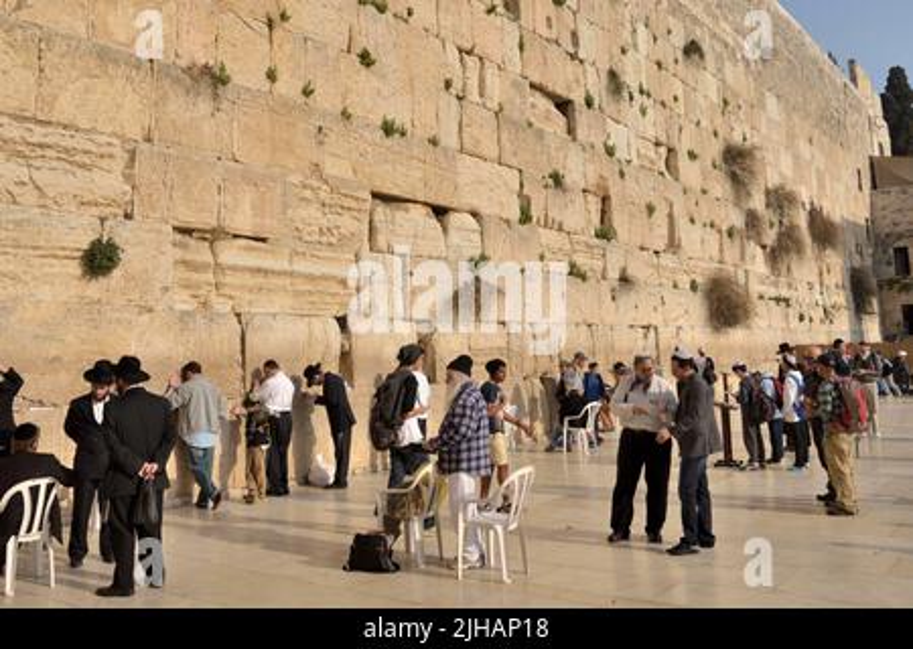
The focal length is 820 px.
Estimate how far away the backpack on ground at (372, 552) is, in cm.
479.3
